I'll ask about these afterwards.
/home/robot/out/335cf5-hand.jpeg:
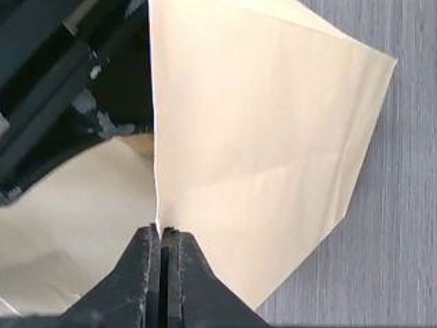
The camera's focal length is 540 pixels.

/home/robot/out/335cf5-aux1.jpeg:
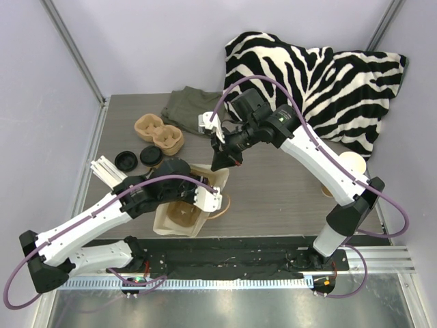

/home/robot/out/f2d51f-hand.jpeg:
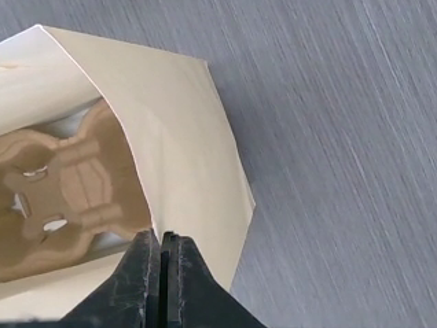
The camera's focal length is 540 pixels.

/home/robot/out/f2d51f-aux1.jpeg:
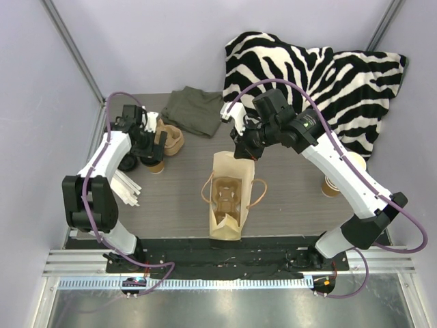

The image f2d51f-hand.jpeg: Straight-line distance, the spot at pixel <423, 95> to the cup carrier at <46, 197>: 29.6 cm.
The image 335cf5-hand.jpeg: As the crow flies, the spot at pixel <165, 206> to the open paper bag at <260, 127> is 5.0 cm.
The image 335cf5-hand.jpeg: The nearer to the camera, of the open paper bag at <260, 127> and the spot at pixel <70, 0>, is the spot at pixel <70, 0>.
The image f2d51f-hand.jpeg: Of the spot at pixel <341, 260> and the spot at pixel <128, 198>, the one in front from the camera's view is the spot at pixel <128, 198>.
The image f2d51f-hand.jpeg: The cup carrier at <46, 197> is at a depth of 34.7 cm.
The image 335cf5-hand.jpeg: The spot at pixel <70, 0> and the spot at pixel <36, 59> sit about 1.8 cm from each other.
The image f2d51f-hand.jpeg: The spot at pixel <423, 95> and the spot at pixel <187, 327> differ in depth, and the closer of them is the spot at pixel <187, 327>.
